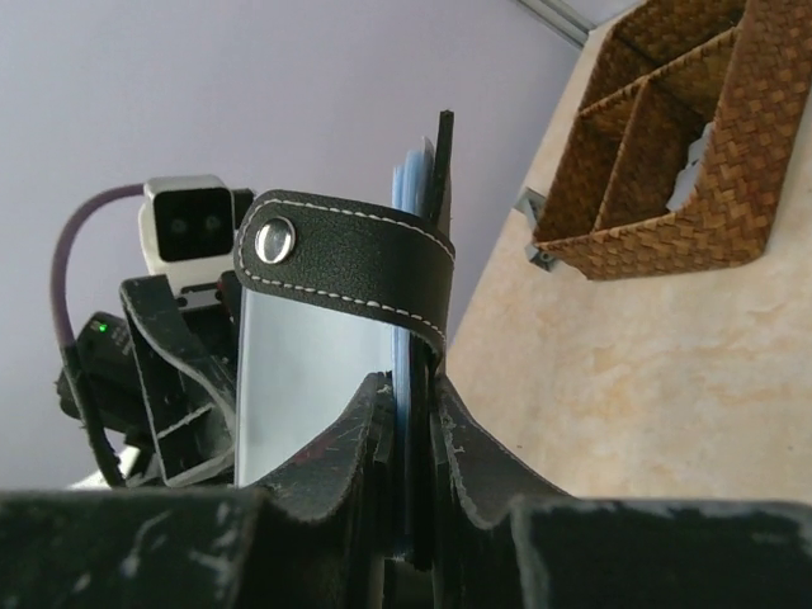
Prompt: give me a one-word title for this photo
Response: gripping

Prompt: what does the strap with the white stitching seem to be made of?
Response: it looks like black leather or faux leather.

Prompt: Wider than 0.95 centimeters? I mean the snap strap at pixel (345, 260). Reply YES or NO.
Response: YES.

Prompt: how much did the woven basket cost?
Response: can't tell from a photo

